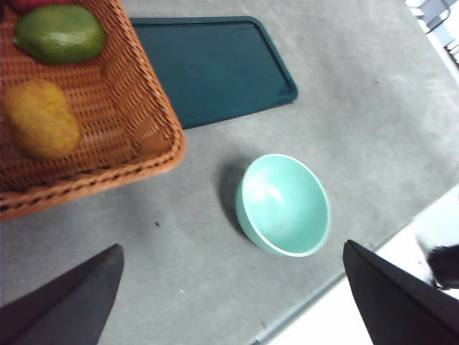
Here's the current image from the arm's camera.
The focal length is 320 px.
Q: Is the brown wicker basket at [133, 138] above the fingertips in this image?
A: Yes
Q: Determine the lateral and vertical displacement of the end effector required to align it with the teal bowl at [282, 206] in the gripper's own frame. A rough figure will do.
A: Right: 6 centimetres / down: 12 centimetres
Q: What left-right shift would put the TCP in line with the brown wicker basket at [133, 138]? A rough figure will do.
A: Left: 11 centimetres
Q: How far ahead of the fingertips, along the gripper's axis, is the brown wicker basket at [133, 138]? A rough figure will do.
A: About 24 centimetres
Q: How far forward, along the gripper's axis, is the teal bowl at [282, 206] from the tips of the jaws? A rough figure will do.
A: About 28 centimetres
